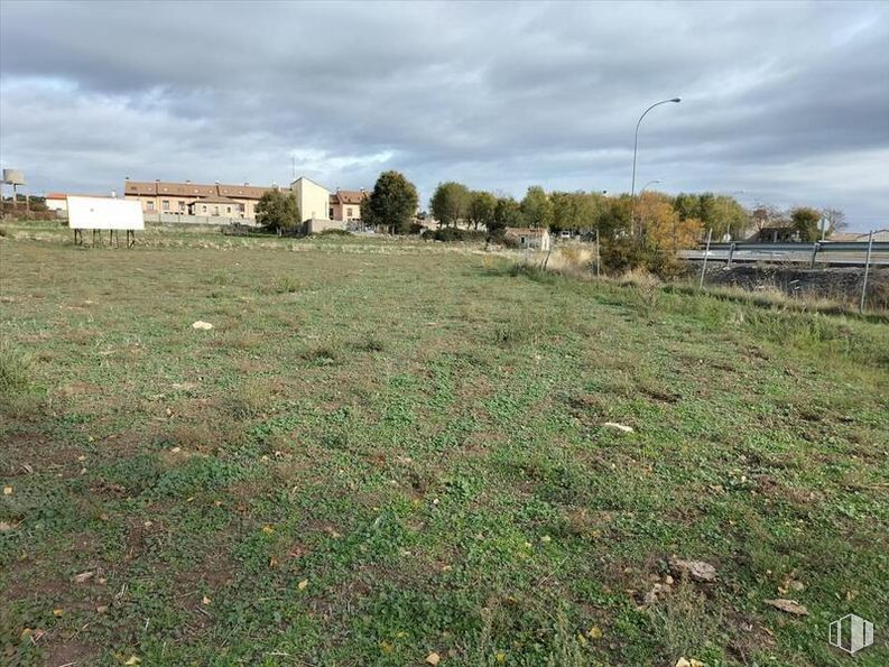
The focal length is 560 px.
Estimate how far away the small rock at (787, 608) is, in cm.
268.4
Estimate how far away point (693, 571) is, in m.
2.956
